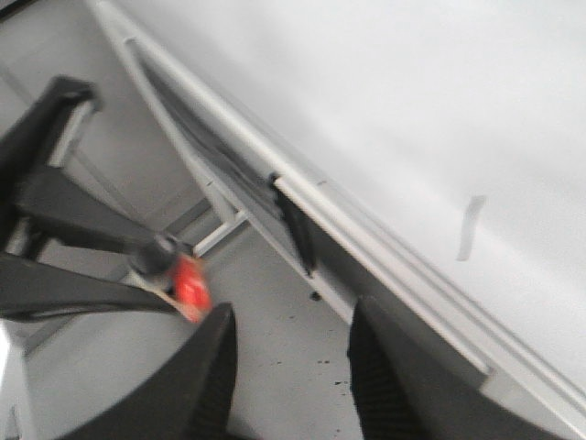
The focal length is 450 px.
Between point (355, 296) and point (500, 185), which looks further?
point (355, 296)

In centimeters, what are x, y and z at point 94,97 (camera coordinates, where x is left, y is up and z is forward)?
(10.2, 5.7, 22.9)

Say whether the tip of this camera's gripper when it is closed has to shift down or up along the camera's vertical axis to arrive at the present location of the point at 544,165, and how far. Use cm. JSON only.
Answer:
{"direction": "up", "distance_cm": 4.9}

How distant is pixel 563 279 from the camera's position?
0.206 m

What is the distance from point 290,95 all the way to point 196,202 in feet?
3.564

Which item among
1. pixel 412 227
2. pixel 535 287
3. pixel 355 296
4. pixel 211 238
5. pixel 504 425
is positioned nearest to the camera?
pixel 504 425

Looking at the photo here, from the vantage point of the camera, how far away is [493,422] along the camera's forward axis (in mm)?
63

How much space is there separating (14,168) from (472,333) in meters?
0.310

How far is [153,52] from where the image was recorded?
603mm

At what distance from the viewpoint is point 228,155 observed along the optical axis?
0.614 metres

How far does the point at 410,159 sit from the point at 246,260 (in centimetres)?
114.7

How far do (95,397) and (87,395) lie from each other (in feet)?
0.091

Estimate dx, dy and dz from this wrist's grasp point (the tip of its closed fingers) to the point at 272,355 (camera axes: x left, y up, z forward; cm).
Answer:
(6.5, -35.1, 107.1)

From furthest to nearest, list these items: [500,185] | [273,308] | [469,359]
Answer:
[273,308]
[469,359]
[500,185]

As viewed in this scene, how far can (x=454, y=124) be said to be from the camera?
198mm

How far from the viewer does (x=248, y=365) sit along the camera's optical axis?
1.187 m

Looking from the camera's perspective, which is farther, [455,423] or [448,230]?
[448,230]

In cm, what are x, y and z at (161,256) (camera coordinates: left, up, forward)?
(5.6, -1.9, 18.5)

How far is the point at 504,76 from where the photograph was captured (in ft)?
0.527

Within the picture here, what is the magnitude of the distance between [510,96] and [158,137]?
103.1 centimetres

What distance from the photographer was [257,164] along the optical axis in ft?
1.758

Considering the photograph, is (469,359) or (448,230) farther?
(469,359)

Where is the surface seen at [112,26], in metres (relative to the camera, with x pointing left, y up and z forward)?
(0.298, 0.297, 0.729)

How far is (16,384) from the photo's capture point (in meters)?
0.481

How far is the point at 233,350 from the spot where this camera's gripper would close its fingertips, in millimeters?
18

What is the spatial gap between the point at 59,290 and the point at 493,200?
190 mm

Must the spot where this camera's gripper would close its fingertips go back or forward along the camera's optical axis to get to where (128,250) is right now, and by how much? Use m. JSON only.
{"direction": "forward", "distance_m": 0.074}
